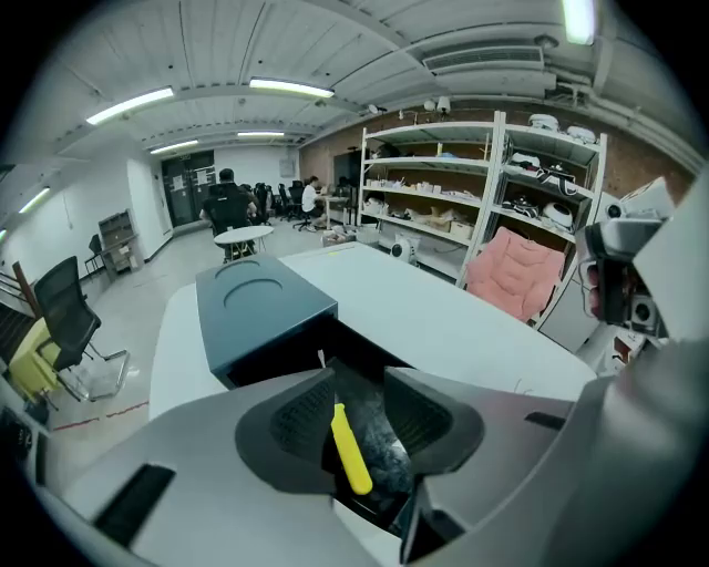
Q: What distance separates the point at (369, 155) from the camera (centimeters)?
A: 253.1 centimeters
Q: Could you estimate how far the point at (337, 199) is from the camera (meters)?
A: 3.799 meters
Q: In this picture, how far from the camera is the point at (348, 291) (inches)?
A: 14.0 inches
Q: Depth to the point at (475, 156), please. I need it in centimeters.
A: 164.5 centimeters
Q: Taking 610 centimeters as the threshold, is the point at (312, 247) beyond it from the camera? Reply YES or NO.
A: NO
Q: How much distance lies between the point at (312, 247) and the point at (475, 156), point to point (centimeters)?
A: 293.9 centimeters
